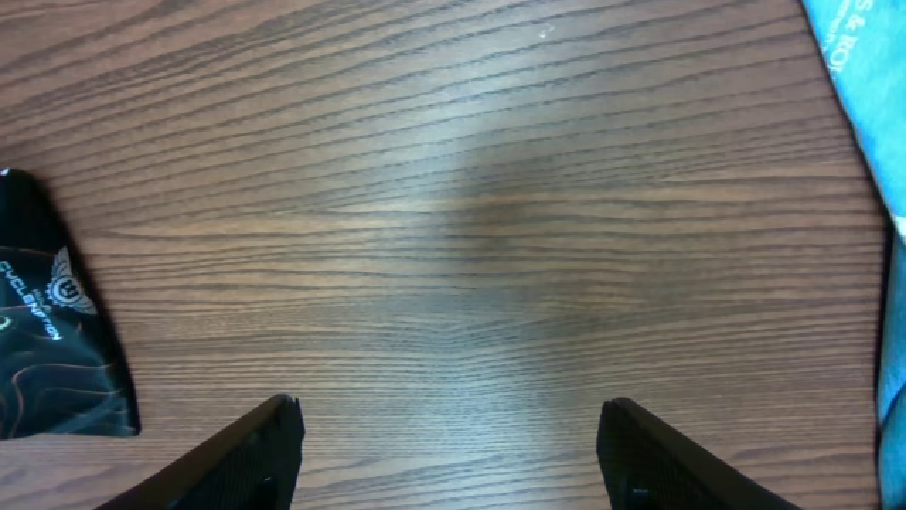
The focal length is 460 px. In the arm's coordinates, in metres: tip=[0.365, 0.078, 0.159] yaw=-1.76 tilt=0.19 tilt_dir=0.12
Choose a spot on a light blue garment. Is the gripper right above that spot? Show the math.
Light blue garment: at (857, 26)
Going straight down, the gripper lands at: (468, 242)
Gap right in the picture ≈ 0.176 m
Gap up in the picture ≈ 0.107 m
Picture right, in the arm's axes = (cos(yaw), sin(yaw)) = (cos(-1.76), sin(-1.76)) = (-0.188, -0.982)
Picture up, in the arm's axes = (-sin(yaw), cos(yaw)) = (0.982, -0.188)
Move = gap right × picture right + gap up × picture up = 0.176 × (-0.188, -0.982) + 0.107 × (0.982, -0.188) = (0.072, -0.193) m
Target = tip + move = (0.365, 0.078) + (0.072, -0.193) = (0.437, -0.115) m
Length of the move = √(0.072² + (-0.193)²) = 0.206 m
Lined up (within 0.02 m)? 0.206 ≥ 0.02, so no
